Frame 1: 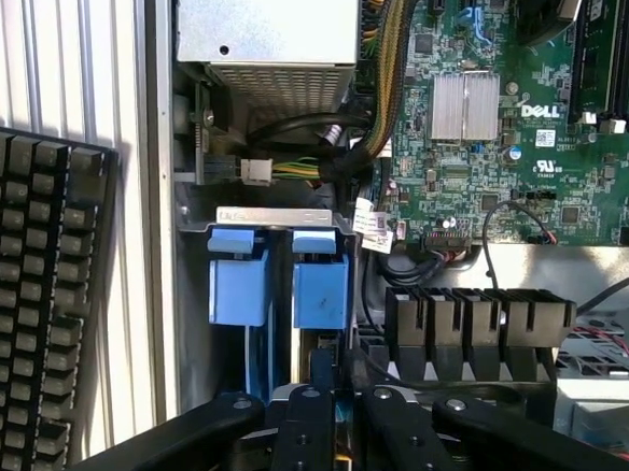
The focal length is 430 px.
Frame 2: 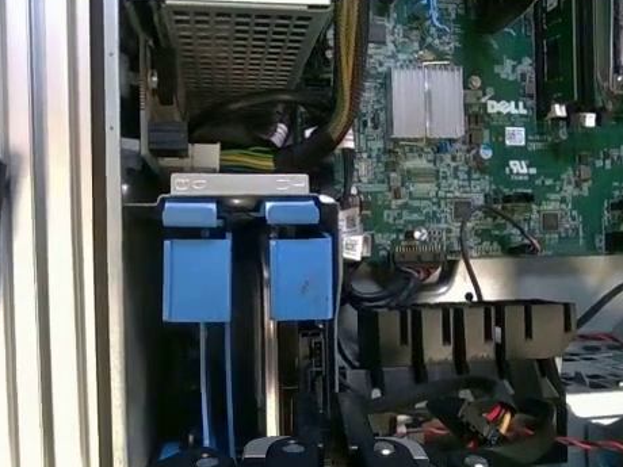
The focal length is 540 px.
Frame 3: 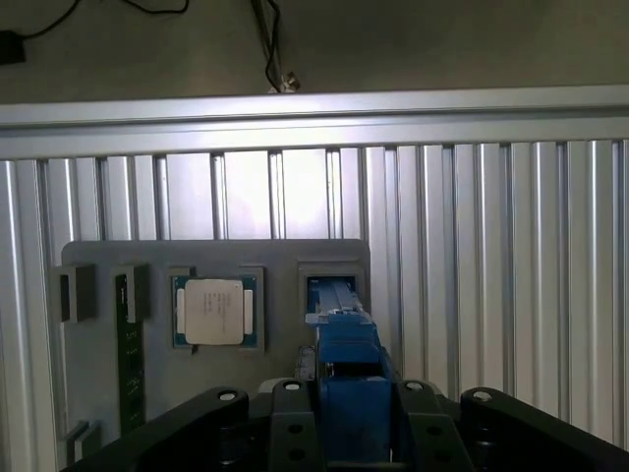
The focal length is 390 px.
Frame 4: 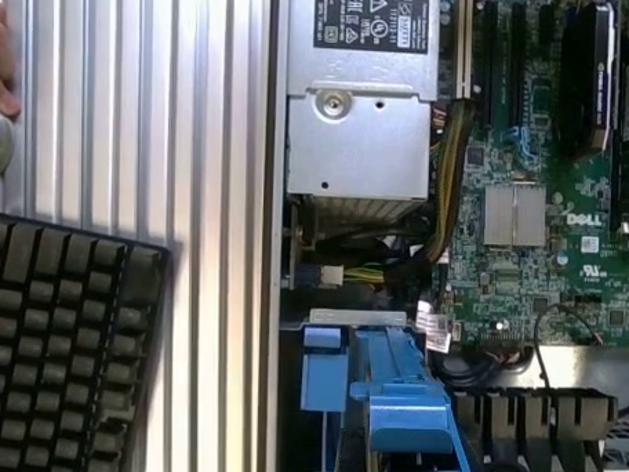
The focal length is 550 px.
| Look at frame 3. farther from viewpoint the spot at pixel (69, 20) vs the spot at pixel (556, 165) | The spot at pixel (69, 20). |
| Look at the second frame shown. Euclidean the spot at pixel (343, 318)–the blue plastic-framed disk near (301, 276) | 0.155 meters. |
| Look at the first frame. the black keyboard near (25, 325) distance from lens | 0.302 meters. |
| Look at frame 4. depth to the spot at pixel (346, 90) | 0.244 meters. |
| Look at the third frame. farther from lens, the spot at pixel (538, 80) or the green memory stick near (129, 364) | The spot at pixel (538, 80). |
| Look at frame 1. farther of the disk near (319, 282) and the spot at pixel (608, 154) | The spot at pixel (608, 154). |
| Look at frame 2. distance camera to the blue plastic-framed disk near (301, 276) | 0.173 meters. |
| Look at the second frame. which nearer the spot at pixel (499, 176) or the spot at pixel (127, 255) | The spot at pixel (127, 255). |
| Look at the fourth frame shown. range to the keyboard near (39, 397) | 0.376 meters. |
